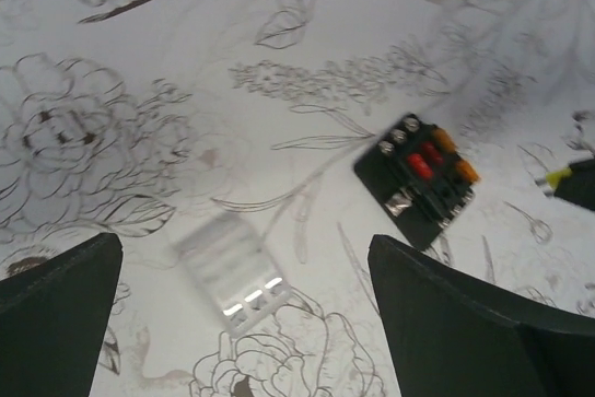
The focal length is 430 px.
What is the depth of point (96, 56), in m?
0.273
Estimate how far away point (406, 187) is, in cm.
31.2
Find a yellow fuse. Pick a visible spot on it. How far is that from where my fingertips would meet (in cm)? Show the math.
Where the fingertips would meet: at (230, 242), depth ≈ 15.0 cm
Yellow fuse: at (441, 137), depth ≈ 30.7 cm
Forward = object depth - fingertip depth = 30.7 - 15.0 = 15.7 cm
Right of the fingertips ≈ 14.5 cm
Down from the fingertips ≈ -5.6 cm
Distance = sqrt(forward^2 + right^2 + down^2) = sqrt(15.7^2 + 14.5^2 + (-5.6)^2) = 22.1 cm
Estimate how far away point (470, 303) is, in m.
0.084
